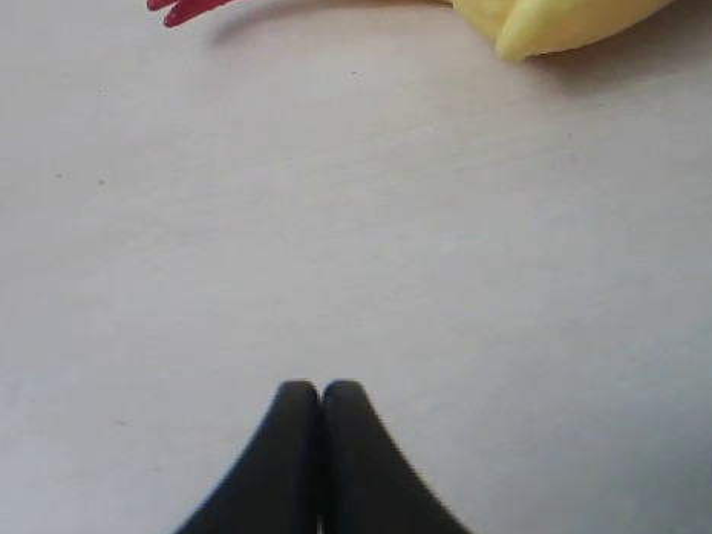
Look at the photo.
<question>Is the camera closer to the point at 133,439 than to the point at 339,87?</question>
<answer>yes</answer>
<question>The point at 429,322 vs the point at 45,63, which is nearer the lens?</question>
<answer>the point at 429,322</answer>
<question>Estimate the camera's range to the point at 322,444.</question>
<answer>96 mm</answer>
